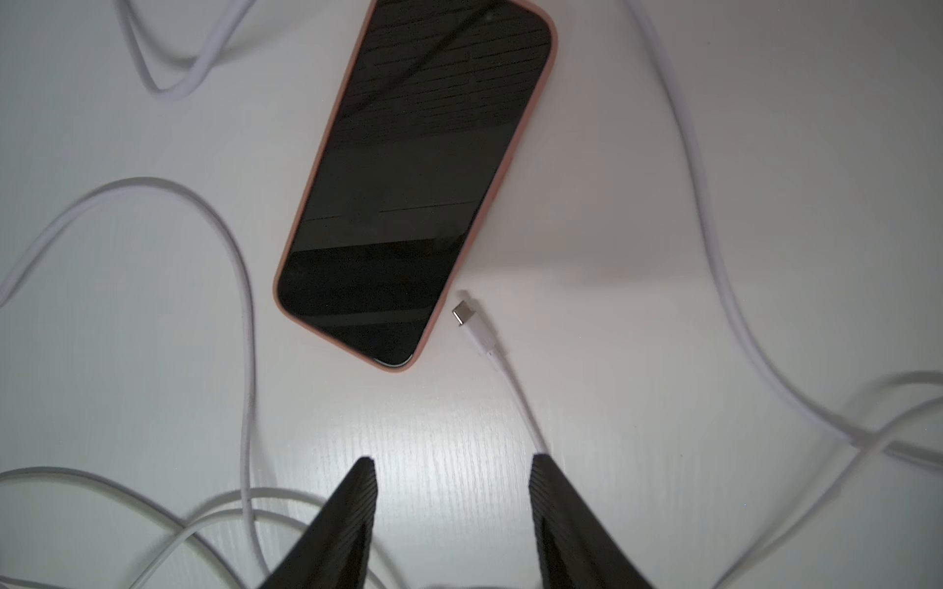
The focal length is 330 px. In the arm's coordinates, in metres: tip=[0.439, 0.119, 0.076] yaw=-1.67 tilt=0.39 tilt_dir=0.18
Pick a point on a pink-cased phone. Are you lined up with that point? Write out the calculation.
Pink-cased phone: pixel (408, 178)
Spot straight below the gripper: (475, 390)
Offset right in the image ≈ -0.028 m
Offset up in the image ≈ 0.091 m
Image right, in the arm's axes = (cos(yaw), sin(yaw)) = (cos(-1.67), sin(-1.67)) = (-0.099, -0.995)
Image up, in the arm's axes = (-sin(yaw), cos(yaw)) = (0.995, -0.099)
Move = offset right * image right + offset up * image up = -0.028 * (-0.099, -0.995) + 0.091 * (0.995, -0.099) = (0.093, 0.019) m
Goal = tip + move = (0.439, 0.119) + (0.093, 0.019) = (0.532, 0.138) m
Length of the move = sqrt(0.093^2 + 0.019^2) = 0.095 m
Lined up (within 0.02 m)? 0.095 >= 0.02, so no
